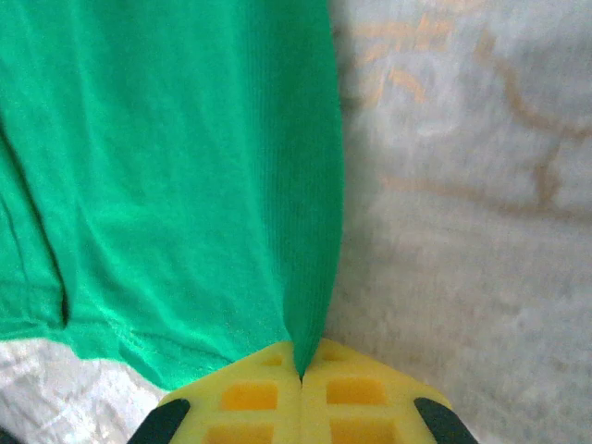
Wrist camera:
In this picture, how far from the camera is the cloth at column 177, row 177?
The distance from the camera to the cloth at column 177, row 177 is 107 mm.
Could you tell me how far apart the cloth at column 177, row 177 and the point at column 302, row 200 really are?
The Euclidean distance from the cloth at column 177, row 177 to the point at column 302, row 200 measures 45 mm.
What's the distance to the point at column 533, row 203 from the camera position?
The z-distance from the camera to the point at column 533, row 203 is 65 mm.
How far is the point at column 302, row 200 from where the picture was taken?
The scene depth at the point at column 302, row 200 is 82 mm.
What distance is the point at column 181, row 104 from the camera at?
The point at column 181, row 104 sits 99 mm from the camera.
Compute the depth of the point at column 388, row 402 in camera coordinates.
The distance between the camera and the point at column 388, row 402 comes out to 63 mm.
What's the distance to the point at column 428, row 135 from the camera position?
The point at column 428, row 135 appears at a camera distance of 70 mm.
